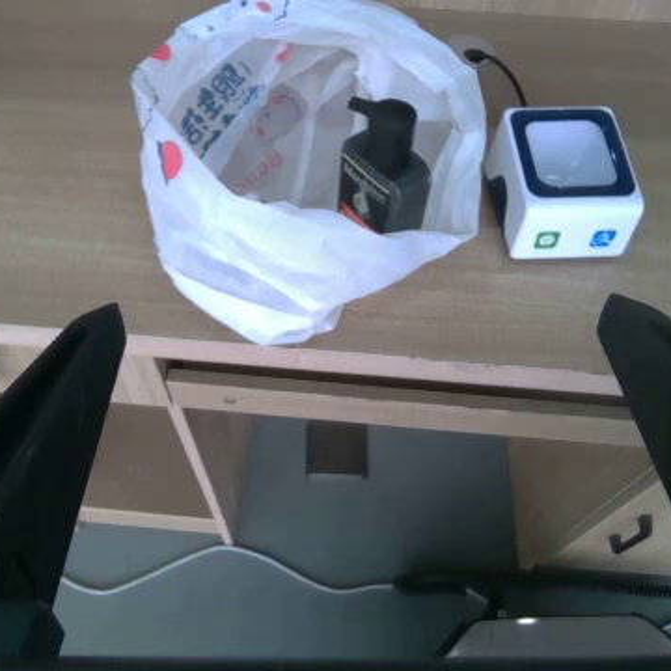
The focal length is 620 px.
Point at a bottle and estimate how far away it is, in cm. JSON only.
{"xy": [383, 168], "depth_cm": 40.9}
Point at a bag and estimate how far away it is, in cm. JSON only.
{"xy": [246, 86], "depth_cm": 55.0}
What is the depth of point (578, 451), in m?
0.839
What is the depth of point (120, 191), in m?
0.532
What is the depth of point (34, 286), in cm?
47.3
